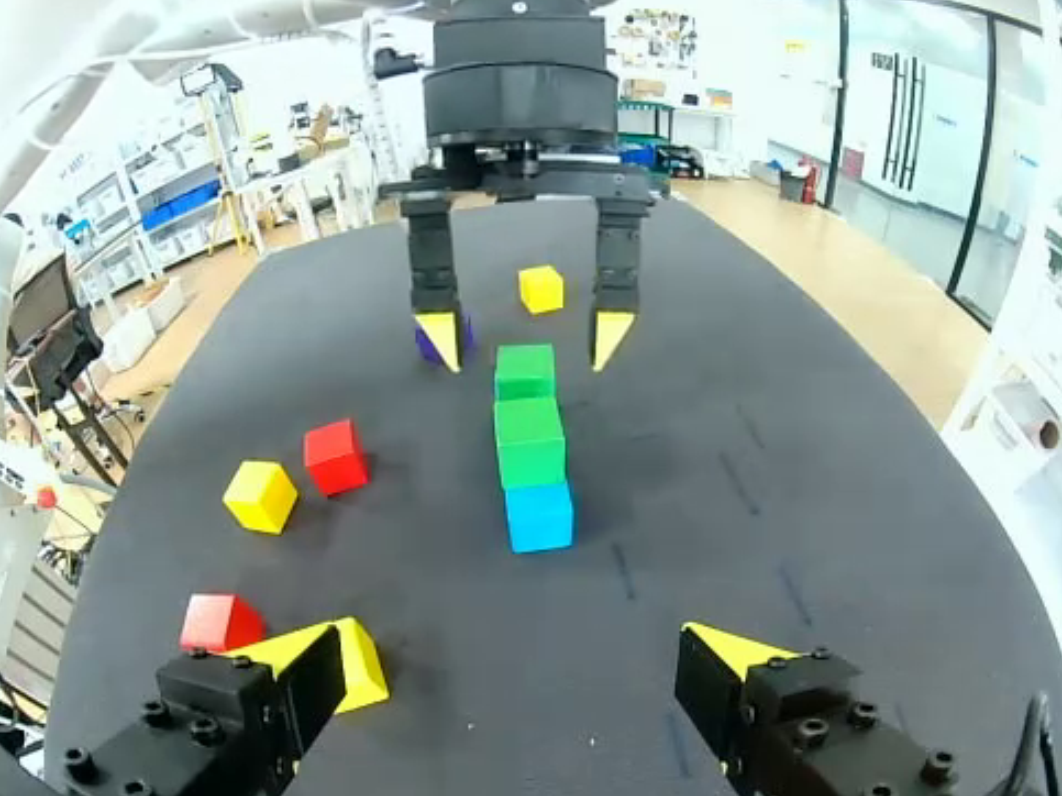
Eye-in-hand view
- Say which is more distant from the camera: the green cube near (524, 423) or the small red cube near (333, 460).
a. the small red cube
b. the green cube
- a
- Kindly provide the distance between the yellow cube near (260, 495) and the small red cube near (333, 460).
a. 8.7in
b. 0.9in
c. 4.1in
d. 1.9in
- d
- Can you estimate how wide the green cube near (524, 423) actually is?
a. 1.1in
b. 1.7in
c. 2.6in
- a
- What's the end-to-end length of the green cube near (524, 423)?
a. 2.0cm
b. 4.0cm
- b
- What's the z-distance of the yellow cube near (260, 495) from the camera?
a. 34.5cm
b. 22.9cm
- b
